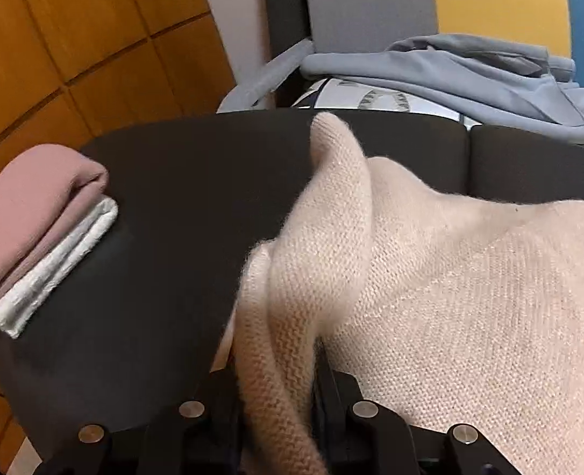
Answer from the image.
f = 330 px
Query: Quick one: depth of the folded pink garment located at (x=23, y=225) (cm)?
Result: Approximately 28.6 centimetres
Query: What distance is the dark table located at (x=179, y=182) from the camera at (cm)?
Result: Approximately 41.4 centimetres
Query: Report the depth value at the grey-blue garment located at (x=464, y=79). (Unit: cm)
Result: Approximately 58.0 centimetres
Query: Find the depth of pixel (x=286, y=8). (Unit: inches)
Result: Approximately 35.1 inches
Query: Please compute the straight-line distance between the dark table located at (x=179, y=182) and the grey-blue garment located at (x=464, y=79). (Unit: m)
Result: Approximately 0.603 metres
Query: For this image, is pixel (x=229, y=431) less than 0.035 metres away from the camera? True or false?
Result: False
